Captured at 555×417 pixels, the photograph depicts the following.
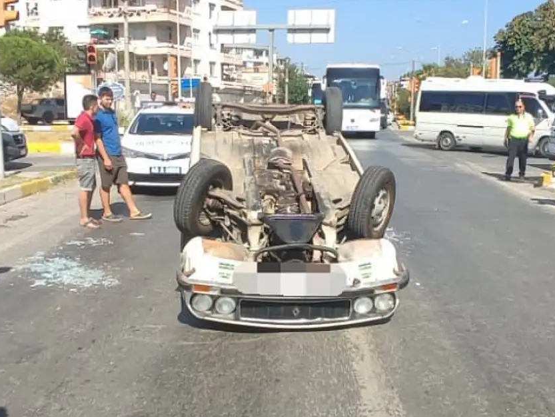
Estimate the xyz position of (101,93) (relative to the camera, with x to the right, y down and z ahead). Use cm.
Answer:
(-242, -158, 1059)

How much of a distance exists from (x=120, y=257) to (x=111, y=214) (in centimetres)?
262

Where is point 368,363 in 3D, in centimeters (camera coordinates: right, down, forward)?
(60, 102, 500)

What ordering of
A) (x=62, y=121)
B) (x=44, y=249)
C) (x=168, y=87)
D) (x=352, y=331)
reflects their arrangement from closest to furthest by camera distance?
(x=352, y=331) → (x=44, y=249) → (x=62, y=121) → (x=168, y=87)

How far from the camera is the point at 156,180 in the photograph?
43.4 ft

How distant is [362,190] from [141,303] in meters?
2.10

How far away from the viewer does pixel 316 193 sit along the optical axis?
6.41 m

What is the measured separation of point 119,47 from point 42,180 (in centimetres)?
5635

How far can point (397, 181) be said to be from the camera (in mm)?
16235

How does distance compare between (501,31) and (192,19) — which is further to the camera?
(192,19)

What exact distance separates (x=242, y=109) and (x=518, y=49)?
156 feet

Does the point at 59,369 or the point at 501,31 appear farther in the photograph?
the point at 501,31

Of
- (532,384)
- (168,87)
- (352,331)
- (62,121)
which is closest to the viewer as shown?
(532,384)

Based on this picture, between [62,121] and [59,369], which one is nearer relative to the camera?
[59,369]

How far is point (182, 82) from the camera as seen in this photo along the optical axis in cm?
6216

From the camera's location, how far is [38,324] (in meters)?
5.95

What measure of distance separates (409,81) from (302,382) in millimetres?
67064

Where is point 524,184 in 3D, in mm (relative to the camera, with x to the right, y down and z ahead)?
(5473, -531, 16678)

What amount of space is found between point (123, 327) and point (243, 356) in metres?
1.17

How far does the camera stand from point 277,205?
21.3 ft

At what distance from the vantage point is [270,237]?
589cm

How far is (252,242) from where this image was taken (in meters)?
5.90

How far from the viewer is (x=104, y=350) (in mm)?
5316
